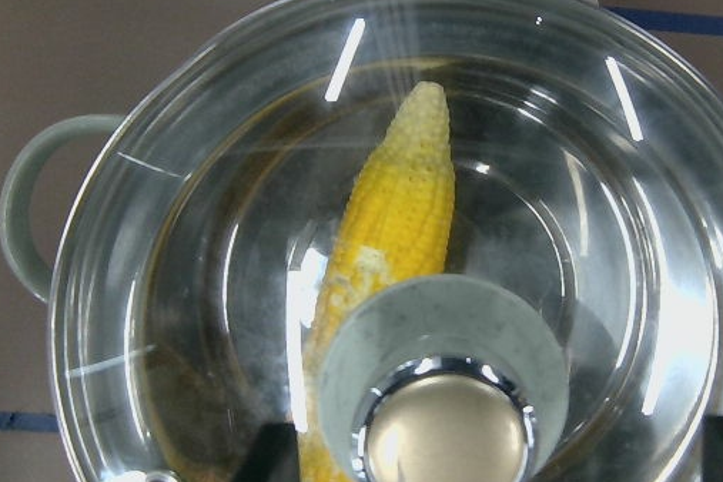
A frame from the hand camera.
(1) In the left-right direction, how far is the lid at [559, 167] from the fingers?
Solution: right: 0.038 m
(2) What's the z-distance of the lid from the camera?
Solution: around 0.296 m
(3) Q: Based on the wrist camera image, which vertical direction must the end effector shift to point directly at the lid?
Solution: up
